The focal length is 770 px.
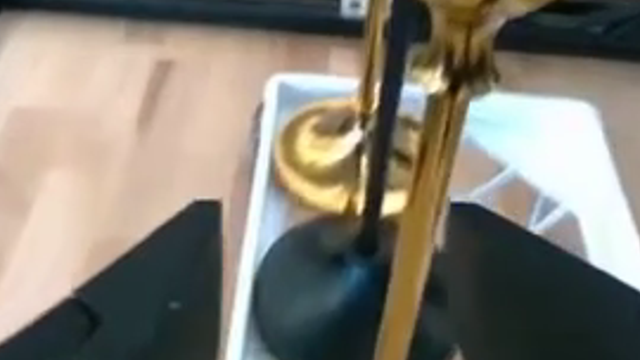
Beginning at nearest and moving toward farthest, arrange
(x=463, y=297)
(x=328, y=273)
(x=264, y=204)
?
(x=463, y=297), (x=328, y=273), (x=264, y=204)

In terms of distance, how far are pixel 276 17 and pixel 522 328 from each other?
54.8 centimetres

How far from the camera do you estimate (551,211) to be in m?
0.298

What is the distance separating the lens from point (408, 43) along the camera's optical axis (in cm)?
21.9

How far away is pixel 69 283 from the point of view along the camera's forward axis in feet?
1.399

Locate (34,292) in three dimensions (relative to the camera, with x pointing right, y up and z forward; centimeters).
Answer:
(-15.8, -6.2, 42.0)

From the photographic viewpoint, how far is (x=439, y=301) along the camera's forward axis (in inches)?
10.16

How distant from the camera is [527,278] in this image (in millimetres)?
84

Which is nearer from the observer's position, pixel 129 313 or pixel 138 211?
pixel 129 313

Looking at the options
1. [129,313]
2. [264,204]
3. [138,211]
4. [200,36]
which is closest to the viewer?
[129,313]

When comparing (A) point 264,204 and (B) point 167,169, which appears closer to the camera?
(A) point 264,204

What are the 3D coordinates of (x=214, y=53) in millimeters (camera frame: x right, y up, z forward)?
(-83, 99, 585)

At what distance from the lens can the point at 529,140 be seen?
32.0 cm

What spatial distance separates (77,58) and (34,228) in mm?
169

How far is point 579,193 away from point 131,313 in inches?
10.03

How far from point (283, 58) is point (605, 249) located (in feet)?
1.164

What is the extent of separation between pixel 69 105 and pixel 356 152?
1.025 ft

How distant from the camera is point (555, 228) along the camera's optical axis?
0.960 ft

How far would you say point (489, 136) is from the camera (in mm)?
322

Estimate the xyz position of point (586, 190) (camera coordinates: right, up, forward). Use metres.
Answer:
(0.100, -0.003, 0.298)

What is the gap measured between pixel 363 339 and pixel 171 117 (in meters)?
0.329

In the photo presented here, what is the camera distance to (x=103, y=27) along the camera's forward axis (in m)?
0.597
